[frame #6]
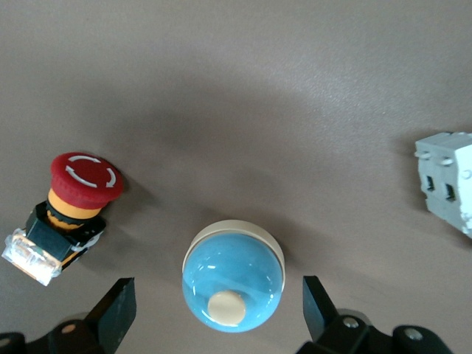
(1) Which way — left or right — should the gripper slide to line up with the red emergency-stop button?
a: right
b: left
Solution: b
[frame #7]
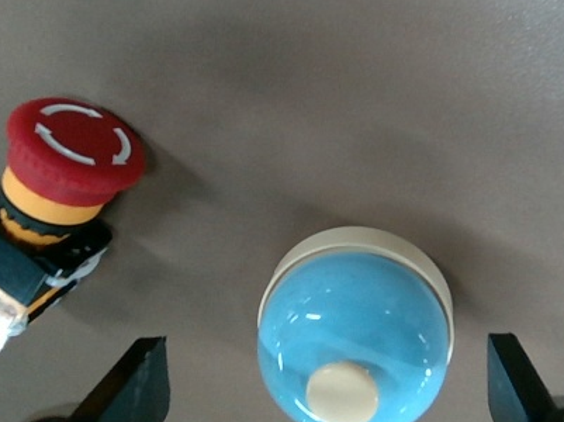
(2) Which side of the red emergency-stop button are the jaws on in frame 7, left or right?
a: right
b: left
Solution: a
